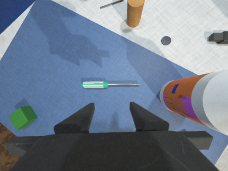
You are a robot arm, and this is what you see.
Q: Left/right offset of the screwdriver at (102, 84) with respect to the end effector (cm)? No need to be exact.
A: left 2
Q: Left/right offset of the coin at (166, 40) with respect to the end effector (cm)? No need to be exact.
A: right 12
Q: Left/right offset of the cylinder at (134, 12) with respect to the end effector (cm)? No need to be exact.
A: right 5
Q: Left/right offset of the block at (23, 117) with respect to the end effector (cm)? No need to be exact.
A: left 21
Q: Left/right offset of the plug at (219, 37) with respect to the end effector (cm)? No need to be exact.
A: right 22
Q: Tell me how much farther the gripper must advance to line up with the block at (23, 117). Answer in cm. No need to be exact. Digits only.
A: 8
